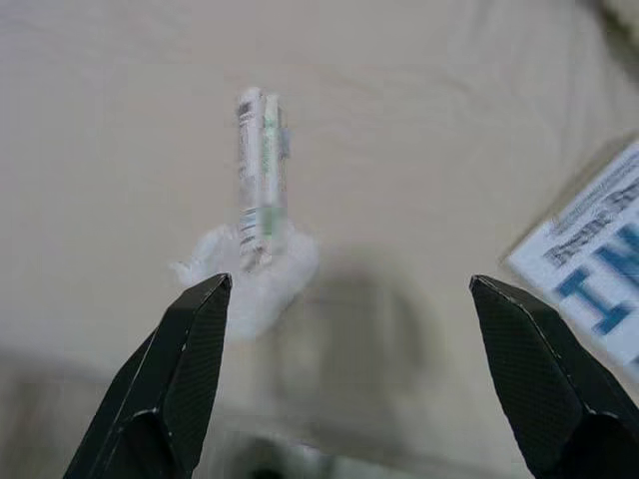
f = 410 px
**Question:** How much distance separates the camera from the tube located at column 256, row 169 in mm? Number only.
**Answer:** 351

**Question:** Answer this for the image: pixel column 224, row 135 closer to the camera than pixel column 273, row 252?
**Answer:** no

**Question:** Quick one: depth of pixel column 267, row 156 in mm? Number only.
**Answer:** 354

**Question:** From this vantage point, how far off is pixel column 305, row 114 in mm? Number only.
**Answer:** 374

